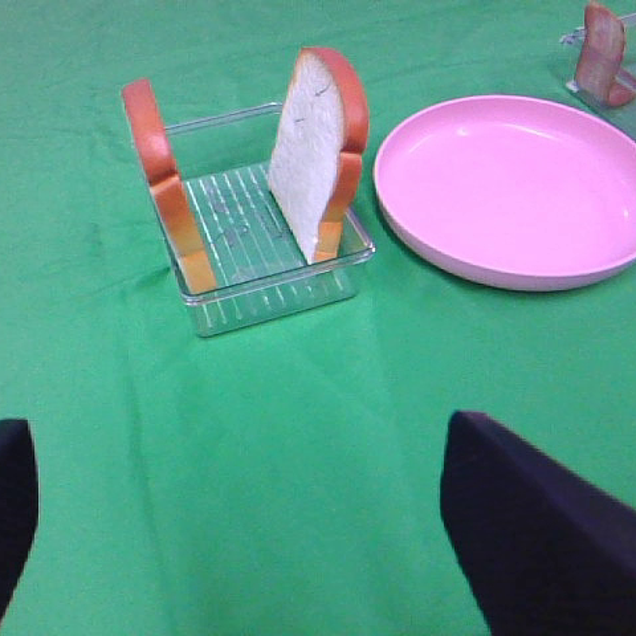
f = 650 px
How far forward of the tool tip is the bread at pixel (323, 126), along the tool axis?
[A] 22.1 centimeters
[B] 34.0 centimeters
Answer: [B]
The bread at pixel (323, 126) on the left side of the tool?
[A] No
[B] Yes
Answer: [A]
